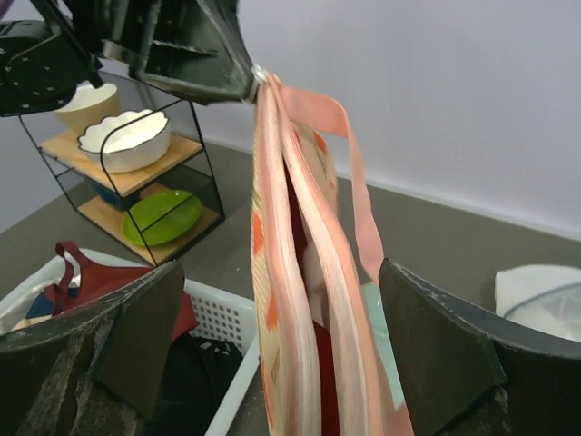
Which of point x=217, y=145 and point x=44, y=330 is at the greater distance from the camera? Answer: point x=217, y=145
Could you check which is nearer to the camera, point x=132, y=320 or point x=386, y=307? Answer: point x=132, y=320
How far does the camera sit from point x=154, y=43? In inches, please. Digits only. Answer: 8.8
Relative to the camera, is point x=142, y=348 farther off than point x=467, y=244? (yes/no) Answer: no
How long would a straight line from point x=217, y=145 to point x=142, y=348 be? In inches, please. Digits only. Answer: 33.1
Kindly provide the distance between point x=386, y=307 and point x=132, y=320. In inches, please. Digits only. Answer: 3.6
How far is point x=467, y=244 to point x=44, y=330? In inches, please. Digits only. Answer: 24.0
